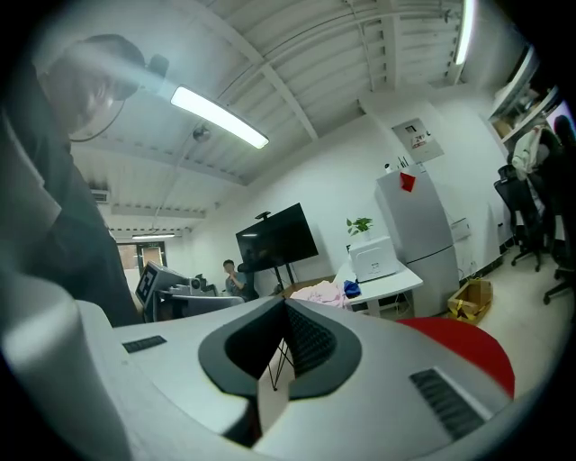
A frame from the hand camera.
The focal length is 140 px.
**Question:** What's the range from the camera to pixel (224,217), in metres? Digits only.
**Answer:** 2.96

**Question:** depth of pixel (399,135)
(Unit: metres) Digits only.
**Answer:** 1.16

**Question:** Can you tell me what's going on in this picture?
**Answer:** A fisheye view past a dark gripper shows a room with a large black screen on a stand, a fridge, a potted plant, office chairs and a couple of people.

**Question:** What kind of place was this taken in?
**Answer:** It looks like an indoor office or workshop with white walls and a white beamed ceiling.

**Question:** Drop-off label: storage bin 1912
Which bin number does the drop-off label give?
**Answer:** The label gives bin number 1912.

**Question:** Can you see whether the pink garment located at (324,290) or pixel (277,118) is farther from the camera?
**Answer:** pixel (277,118)

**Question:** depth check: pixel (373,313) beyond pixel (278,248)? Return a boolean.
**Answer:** false

